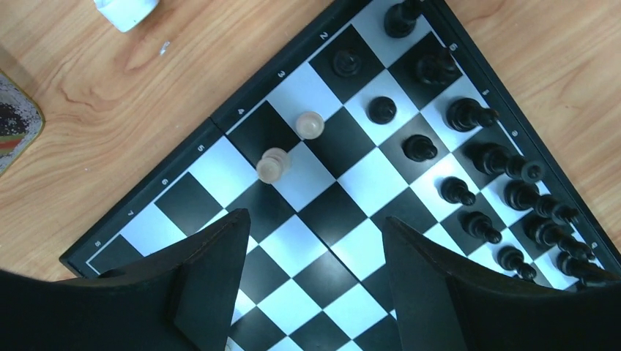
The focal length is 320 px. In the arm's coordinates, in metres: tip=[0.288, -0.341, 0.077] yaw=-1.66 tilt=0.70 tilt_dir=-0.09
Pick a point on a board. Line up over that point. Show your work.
Board: pixel (313, 305)
Going straight down, the gripper lands at: (315, 195)
Offset right in the picture ≈ 0.000 m
Offset up in the picture ≈ -0.077 m
Picture right, in the arm's axes = (cos(yaw), sin(yaw)) = (cos(-1.66), sin(-1.66)) = (-0.089, -0.996)
Picture up, in the arm's axes = (-sin(yaw), cos(yaw)) = (0.996, -0.089)
Move = offset right * picture right + offset up * picture up = 0.000 * (-0.089, -0.996) + (-0.077) * (0.996, -0.089) = (-0.077, 0.007) m
Goal = tip + move = (0.288, -0.341) + (-0.077, 0.007) = (0.211, -0.334) m
Distance to move = sqrt((-0.077)^2 + 0.007^2) = 0.077 m
Lined up already (within 0.02 m)? 0.077 >= 0.02, so no
